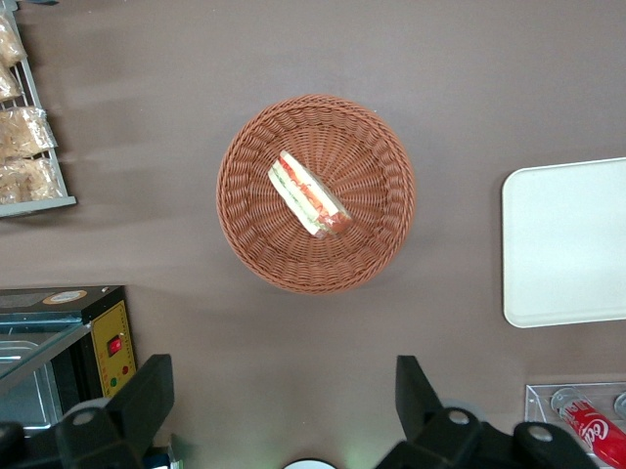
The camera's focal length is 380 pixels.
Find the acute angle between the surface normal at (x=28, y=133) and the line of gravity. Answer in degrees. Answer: 11°.
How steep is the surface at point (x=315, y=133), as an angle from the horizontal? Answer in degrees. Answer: 3°.
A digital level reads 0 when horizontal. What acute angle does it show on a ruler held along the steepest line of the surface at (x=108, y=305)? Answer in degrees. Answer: 88°.
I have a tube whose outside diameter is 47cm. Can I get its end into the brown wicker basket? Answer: No.
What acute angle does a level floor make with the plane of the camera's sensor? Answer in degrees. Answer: 12°.
